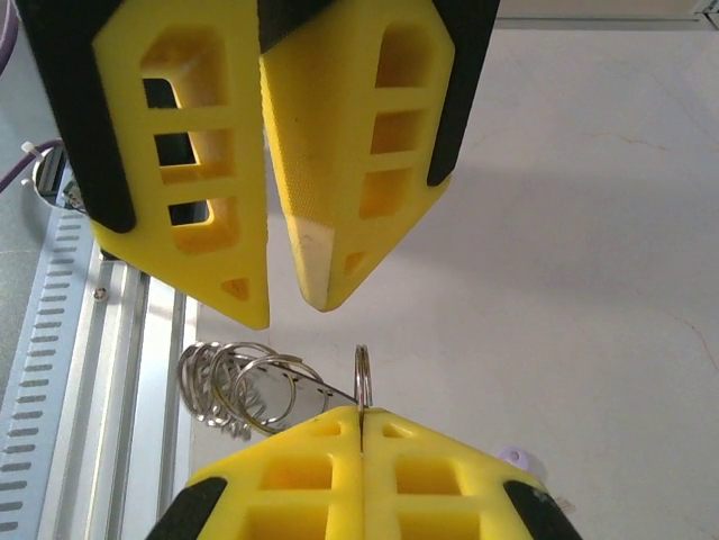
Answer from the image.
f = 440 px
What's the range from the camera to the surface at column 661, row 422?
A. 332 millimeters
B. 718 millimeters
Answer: A
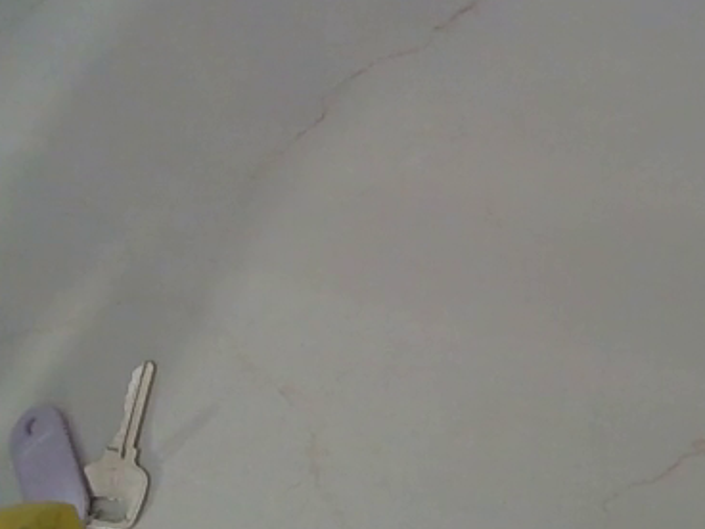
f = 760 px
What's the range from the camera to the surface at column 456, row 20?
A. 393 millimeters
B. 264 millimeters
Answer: B
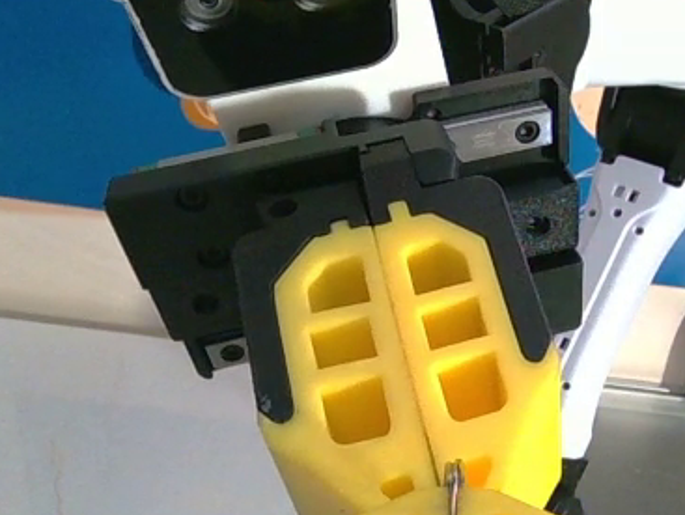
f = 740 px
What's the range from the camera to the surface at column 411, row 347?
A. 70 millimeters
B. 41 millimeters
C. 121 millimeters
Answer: C
